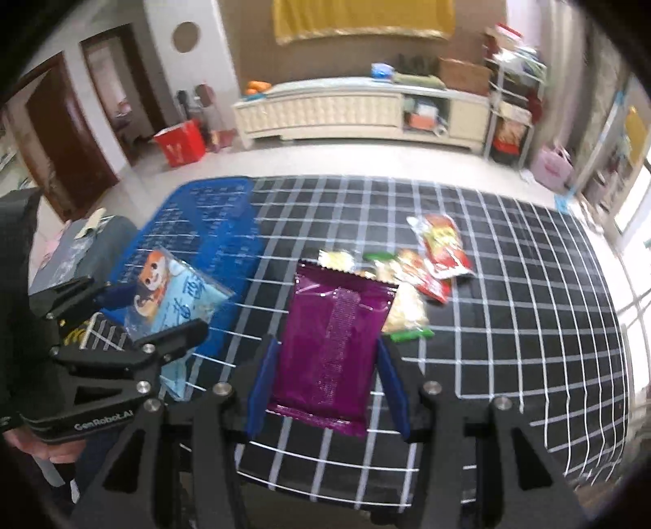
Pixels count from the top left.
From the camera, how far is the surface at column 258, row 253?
About 41.4 centimetres.
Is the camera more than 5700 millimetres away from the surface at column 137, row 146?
No.
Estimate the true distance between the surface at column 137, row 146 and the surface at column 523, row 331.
About 475.5 centimetres.
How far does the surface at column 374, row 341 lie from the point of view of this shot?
About 11.4 centimetres.
